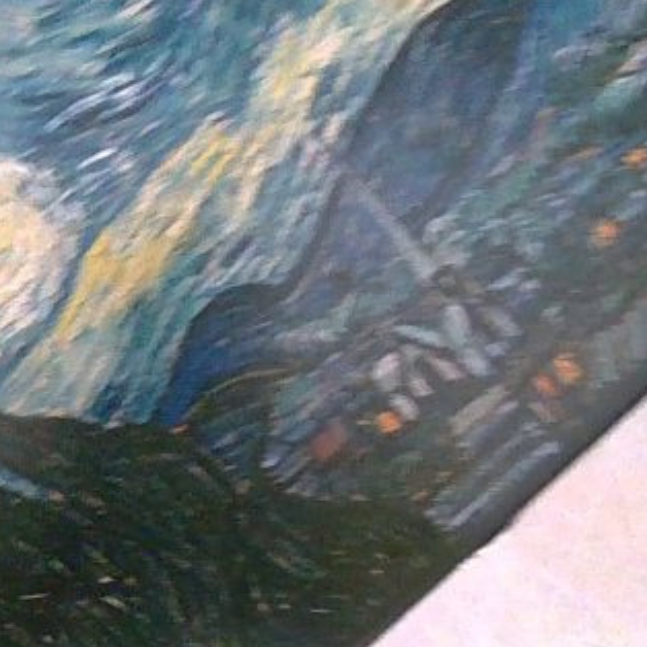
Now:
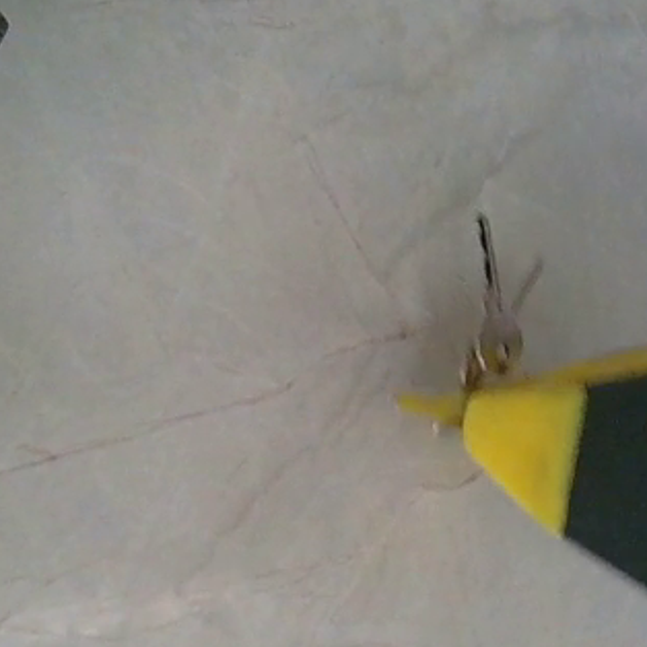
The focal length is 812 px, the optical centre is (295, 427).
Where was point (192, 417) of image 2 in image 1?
out of view
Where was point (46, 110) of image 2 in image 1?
hidden
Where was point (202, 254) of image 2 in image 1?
[579, 560]
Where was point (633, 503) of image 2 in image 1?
out of view
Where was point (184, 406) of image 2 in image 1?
out of view
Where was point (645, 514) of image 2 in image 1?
out of view
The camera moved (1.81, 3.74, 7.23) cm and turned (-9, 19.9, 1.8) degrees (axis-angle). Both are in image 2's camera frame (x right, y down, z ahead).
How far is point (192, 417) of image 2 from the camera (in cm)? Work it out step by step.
In image 1: out of view, so can't triangulate
Estimated depth: about 19.0 cm
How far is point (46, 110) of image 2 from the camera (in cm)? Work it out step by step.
In image 1: hidden, so can't triangulate
Estimated depth: about 15.7 cm
